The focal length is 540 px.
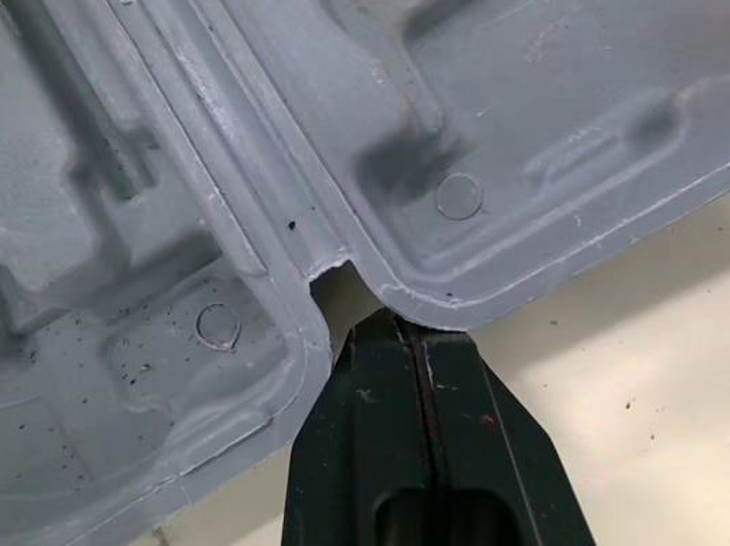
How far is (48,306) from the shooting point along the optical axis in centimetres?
9.2

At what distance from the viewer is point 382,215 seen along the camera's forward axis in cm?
8.7

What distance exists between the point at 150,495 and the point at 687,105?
0.103 metres

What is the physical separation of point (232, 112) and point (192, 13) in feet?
0.057

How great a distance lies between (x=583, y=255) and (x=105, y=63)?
0.081 meters

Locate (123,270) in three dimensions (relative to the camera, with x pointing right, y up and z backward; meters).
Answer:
(-0.041, 0.000, -0.090)

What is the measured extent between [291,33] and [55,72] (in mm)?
40

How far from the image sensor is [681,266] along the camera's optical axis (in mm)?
96

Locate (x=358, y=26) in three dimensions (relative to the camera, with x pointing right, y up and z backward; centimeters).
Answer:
(-0.1, 4.1, -9.1)

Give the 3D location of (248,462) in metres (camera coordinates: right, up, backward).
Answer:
(-0.018, -0.029, -0.080)

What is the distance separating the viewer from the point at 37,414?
88 mm

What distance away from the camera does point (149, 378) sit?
0.096 meters

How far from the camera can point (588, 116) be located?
9.0cm

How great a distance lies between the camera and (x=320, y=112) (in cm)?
8.3

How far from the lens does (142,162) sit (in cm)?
8.9

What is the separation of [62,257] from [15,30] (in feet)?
0.129

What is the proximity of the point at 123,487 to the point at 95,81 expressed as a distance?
0.220 ft

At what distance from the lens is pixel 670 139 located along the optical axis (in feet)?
0.265
